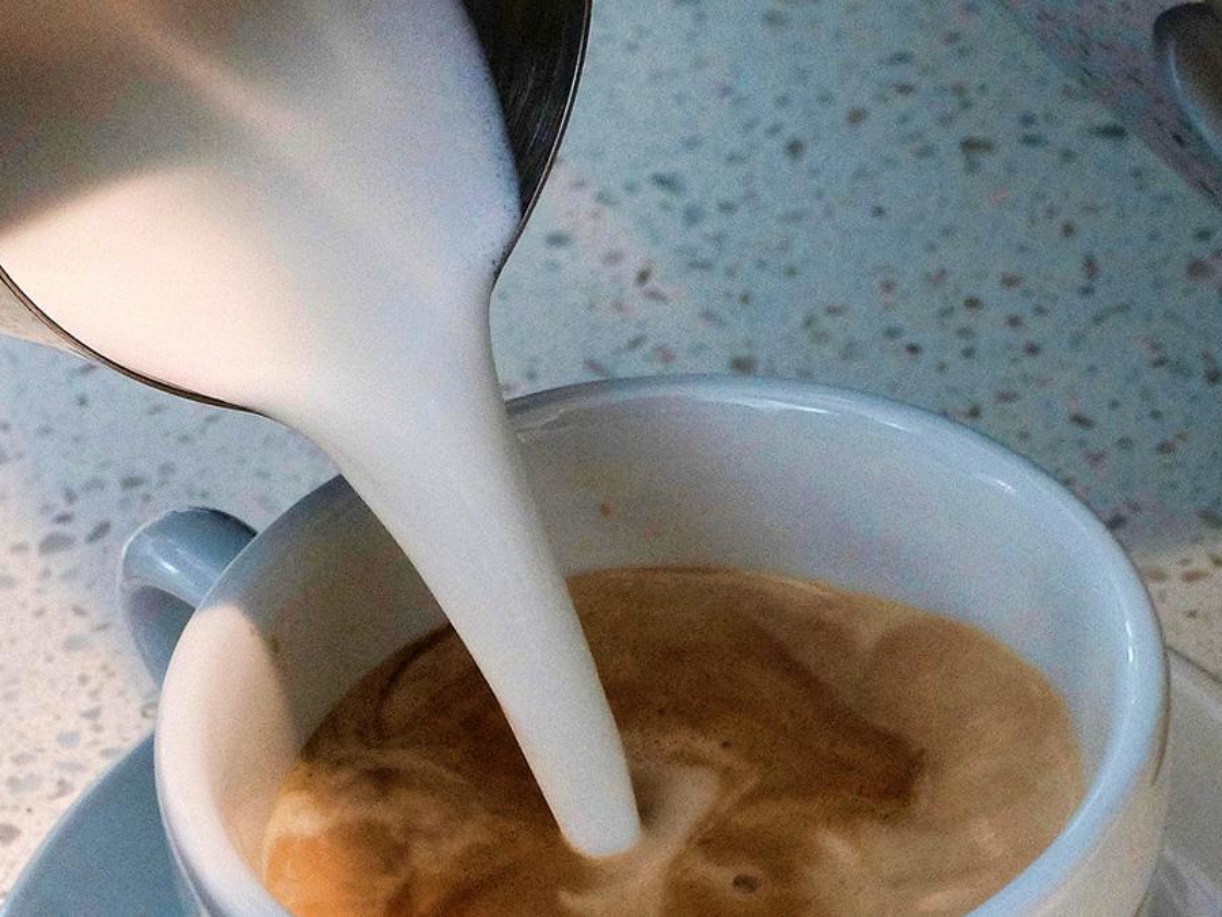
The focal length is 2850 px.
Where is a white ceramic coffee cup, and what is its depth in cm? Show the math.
Position in the image: (663, 508)
Opposite edges: (133, 622), (1135, 573)
Apparent size = √((1135 − 133)² + (622 − 573)²) = 1003 px
Real size ≈ 10.2 cm
Depth = focal length × real size ÷ apparent size = 2850 × 10.2 ÷ 1003 = 29.0 cm
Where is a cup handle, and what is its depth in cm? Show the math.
Position in the image: (174, 576)
Opposite edges: (136, 648), (211, 510)
Apparent size = √((211 − 136)² + (648 − 510)²) = 157 px
Real size ≈ 1.7 cm
Depth = focal length × real size ÷ apparent size = 2850 × 1.7 ÷ 157 = 30.9 cm
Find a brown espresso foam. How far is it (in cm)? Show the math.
Position in the image: (710, 757)
Opposite edges: (254, 829), (1069, 731)
Apparent size = √((1069 − 254)² + (829 − 731)²) = 821 px
Real size ≈ 8.3 cm
Depth = focal length × real size ÷ apparent size = 2850 × 8.3 ÷ 821 = 28.8 cm
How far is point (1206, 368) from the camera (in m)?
0.378
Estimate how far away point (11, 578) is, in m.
0.380
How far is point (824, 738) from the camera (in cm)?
29.4
